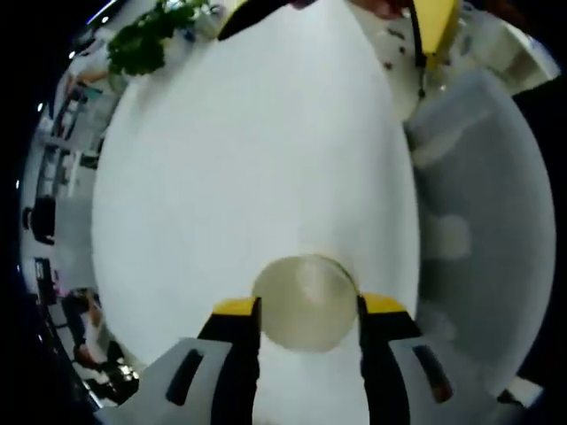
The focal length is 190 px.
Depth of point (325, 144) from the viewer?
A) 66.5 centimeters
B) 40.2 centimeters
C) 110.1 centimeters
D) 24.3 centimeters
D

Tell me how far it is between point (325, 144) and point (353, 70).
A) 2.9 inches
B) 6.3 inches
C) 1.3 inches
B

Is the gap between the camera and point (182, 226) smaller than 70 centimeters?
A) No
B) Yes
B

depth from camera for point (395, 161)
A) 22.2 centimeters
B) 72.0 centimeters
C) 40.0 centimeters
A

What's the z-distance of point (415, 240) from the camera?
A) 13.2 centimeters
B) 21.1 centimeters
B

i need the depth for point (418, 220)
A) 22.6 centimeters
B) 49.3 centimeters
A

